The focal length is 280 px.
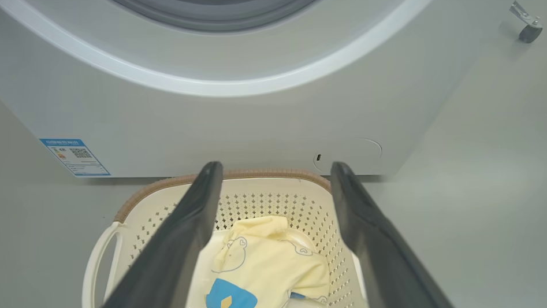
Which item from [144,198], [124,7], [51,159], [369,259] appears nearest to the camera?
[369,259]

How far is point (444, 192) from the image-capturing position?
1.770 ft

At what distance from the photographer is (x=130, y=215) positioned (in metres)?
0.358

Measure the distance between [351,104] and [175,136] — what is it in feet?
0.828

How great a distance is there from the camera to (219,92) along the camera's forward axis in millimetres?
347

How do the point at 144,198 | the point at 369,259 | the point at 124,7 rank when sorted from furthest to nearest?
the point at 144,198 > the point at 124,7 > the point at 369,259

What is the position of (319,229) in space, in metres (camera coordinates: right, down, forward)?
(0.067, 0.112, 0.430)

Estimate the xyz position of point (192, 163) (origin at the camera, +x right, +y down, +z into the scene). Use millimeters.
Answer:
(-137, 16, 476)

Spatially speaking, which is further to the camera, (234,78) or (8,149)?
(8,149)

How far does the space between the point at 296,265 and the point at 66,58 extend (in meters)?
0.374

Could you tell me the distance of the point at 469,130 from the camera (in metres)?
0.627

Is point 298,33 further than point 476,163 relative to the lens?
No

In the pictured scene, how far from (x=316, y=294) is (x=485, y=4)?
0.402 metres

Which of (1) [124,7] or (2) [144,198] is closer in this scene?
(1) [124,7]

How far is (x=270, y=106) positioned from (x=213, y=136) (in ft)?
0.344

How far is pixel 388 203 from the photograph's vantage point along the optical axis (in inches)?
20.61

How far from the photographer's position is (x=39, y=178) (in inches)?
21.55

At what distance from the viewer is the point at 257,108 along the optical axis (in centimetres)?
36.6

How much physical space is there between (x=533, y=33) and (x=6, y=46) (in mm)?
1244

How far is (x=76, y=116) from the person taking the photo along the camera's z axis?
0.371 m

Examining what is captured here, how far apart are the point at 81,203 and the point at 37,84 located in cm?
27.1

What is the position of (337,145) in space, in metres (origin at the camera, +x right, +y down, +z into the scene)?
(0.099, -0.013, 0.441)

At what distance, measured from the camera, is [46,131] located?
398 mm
